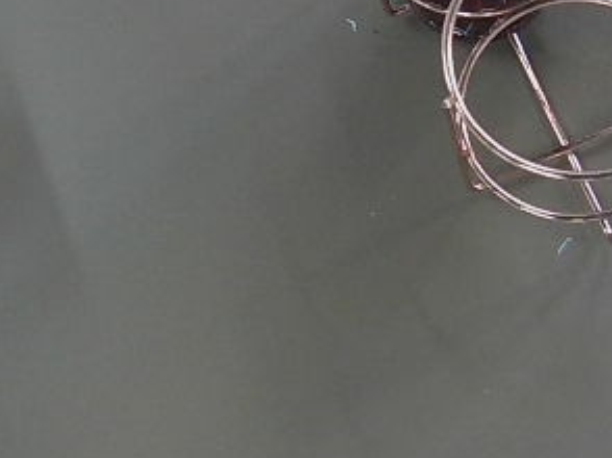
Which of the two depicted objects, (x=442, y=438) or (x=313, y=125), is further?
(x=313, y=125)

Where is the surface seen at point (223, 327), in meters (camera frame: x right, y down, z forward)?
(-0.035, 0.042, 0.418)

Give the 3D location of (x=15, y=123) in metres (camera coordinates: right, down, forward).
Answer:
(-0.134, -0.049, 0.461)

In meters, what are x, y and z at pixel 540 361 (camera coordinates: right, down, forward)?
(0.095, 0.054, 0.386)

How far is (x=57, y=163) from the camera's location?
452 mm

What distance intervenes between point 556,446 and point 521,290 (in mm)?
64

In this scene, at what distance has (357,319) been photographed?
406 mm

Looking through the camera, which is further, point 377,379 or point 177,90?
point 177,90

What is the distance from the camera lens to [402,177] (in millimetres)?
415

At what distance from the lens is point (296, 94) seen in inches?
17.09

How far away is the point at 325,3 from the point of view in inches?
17.34

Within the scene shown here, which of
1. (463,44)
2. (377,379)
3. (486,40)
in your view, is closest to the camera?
(486,40)

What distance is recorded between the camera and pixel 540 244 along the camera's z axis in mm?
396

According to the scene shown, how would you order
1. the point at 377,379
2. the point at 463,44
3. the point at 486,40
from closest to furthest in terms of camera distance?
the point at 486,40 → the point at 377,379 → the point at 463,44

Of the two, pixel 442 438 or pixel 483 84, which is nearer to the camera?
pixel 442 438

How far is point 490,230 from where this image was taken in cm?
40.2

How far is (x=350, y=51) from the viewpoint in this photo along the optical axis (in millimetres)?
433

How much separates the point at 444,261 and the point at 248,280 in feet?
0.28

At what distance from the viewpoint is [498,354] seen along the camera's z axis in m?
0.39

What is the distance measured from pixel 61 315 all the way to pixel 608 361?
0.23 metres

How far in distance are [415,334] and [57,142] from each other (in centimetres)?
18.7

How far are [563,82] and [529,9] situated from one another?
38 mm

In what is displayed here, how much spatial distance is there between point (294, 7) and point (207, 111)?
0.06 m
